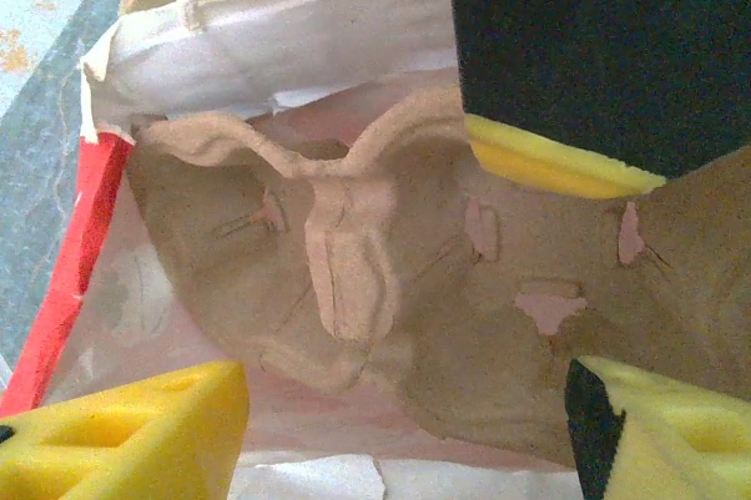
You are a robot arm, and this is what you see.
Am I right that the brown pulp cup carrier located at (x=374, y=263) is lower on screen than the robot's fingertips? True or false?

false

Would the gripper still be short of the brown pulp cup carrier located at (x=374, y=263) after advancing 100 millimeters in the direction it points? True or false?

false

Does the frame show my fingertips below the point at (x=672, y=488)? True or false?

false

